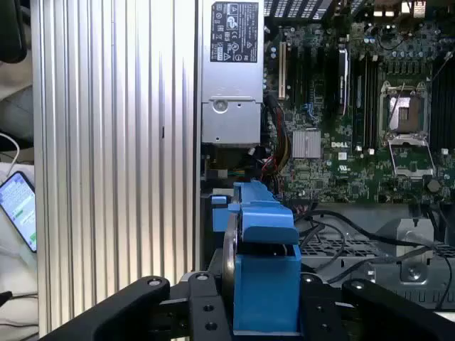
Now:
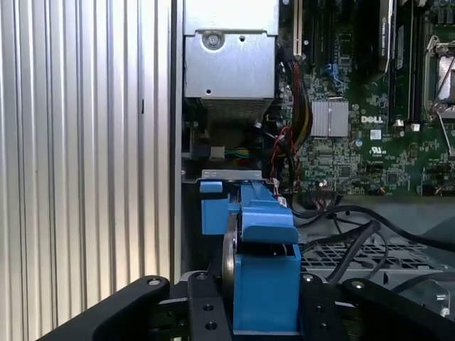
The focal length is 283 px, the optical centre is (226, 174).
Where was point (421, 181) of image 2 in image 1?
[377, 192]
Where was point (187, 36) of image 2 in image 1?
[203, 103]
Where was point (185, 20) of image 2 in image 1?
[202, 90]
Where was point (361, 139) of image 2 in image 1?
[331, 160]
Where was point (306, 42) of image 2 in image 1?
[288, 87]
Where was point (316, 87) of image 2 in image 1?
[296, 119]
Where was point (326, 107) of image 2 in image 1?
[304, 136]
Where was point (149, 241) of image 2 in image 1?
[168, 238]
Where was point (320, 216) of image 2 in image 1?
[299, 218]
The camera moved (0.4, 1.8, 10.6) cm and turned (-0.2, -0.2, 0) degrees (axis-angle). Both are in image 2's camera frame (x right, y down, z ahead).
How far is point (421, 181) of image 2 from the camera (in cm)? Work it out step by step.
In image 1: (377, 192)
Lens distortion: small
With the camera's turn undone = (377, 192) rotated by (0.2, 0.2, 0) degrees = (378, 191)
Disparity in x = 378 - 421 = -43 px
Pixels from centre = 378 - 226 = 152 px
Depth = (focal length * move right - pixels from centre * move ahead) / disparity = (283 * 0.4 - 152 * 10.6) / (-43) = (113.2 - 1611.2) / (-43) = -1498 / (-43) = 34.8 cm
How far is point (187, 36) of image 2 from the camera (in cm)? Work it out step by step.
In image 1: (203, 103)
Lens distortion: small
With the camera's turn undone = (203, 103) rotated by (0.2, 0.2, 0) degrees = (204, 102)
Disparity in y = 102 - 36 = 66 px
Pixels from centre = 102 - 174 = -72 px
Depth = (focal length * move down - pixels from centre * move ahead) / disparity = (283 * 1.8 - (-72) * 10.6) / 66 = (509.4 - (-763.2)) / 66 = 1272.6 / 66 = 19.3 cm
